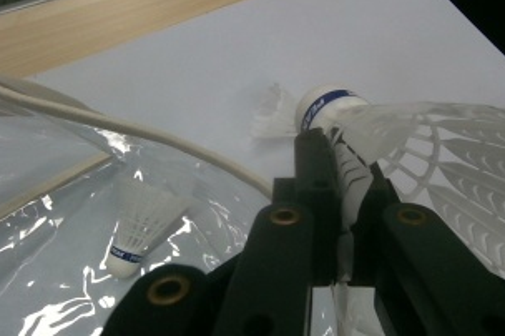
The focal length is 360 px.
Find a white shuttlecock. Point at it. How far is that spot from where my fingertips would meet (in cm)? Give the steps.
Where the fingertips would meet: pixel (323, 160), depth ≈ 11.4 cm
White shuttlecock: pixel (151, 208), depth ≈ 32.4 cm
Ahead = object depth − fingertip depth = 32.4 − 11.4 = 21.0 cm
Right of the fingertips ≈ -13.6 cm
Down from the fingertips ≈ 5.7 cm
Total distance = √(ahead² + right² + down²) = √(21.0² + (-13.6)² + 5.7²) = 25.7 cm
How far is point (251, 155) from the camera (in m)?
0.388
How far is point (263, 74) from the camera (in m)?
0.438
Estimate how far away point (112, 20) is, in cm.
42.8
